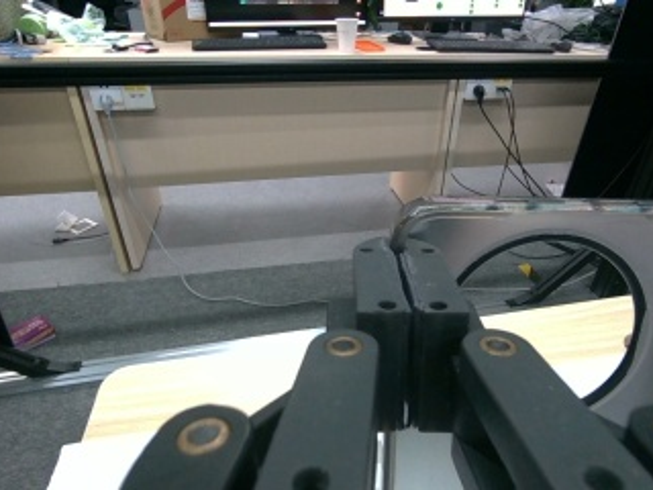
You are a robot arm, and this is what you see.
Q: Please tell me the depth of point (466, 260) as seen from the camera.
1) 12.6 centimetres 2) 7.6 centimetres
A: 1
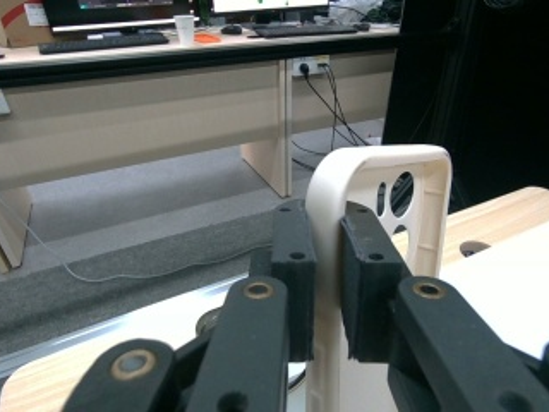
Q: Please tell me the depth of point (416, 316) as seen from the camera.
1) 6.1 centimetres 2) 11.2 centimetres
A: 1
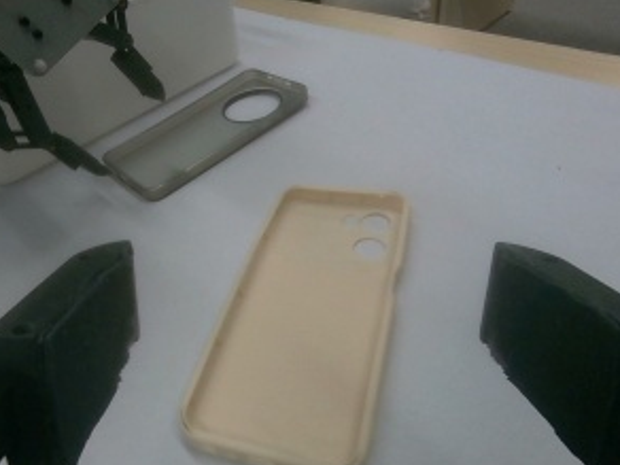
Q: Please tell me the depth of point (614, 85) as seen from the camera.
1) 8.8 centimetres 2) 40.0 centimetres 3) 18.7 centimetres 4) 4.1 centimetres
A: 2
